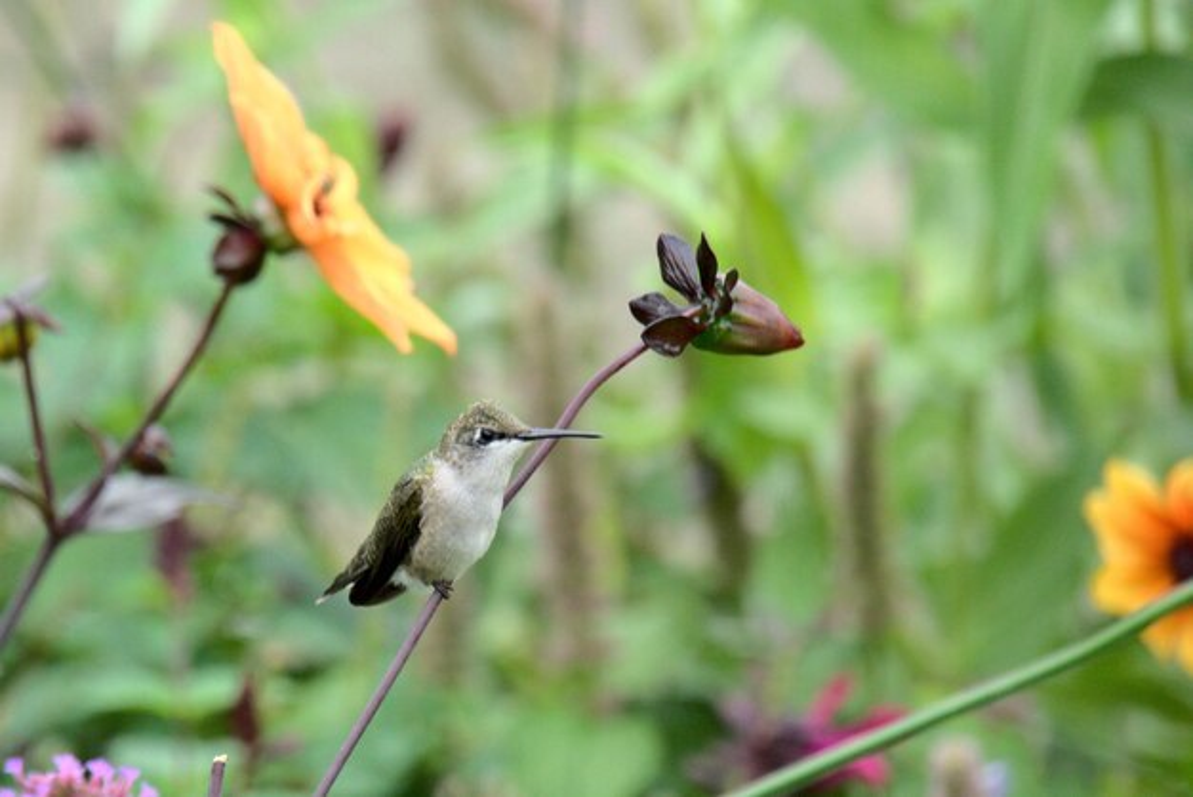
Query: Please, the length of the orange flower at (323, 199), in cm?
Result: About 8.9cm
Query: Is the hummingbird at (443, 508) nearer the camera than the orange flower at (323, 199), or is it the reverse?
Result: The hummingbird
